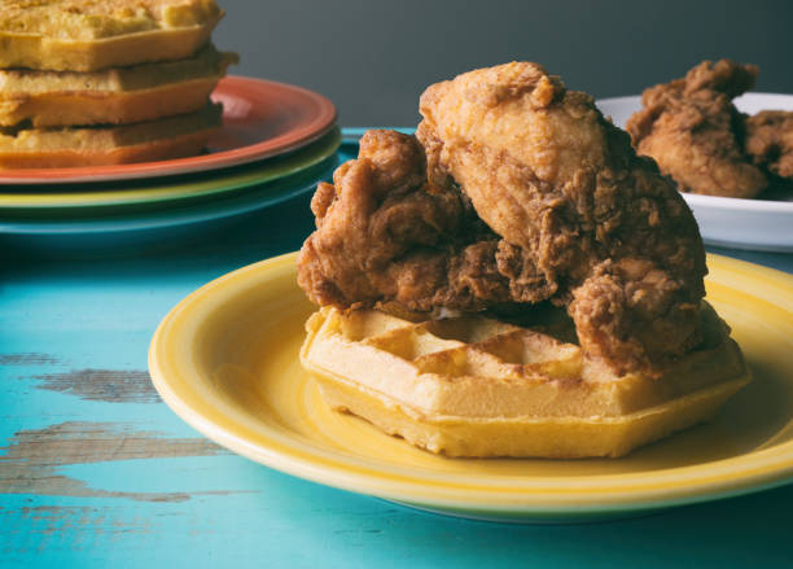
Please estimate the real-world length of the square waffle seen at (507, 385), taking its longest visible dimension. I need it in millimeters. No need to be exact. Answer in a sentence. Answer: My estimate is 120 millimeters.
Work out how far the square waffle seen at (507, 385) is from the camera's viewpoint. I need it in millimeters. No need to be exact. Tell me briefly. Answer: Depth: 391 millimeters.
